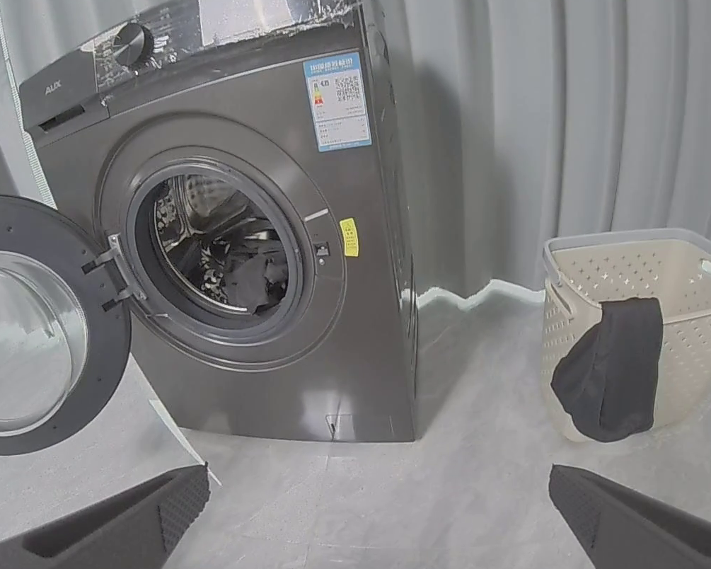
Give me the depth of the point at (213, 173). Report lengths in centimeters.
48

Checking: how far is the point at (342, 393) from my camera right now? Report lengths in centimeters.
67

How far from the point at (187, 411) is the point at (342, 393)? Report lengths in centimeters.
41

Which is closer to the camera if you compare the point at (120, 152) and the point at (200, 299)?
point at (120, 152)

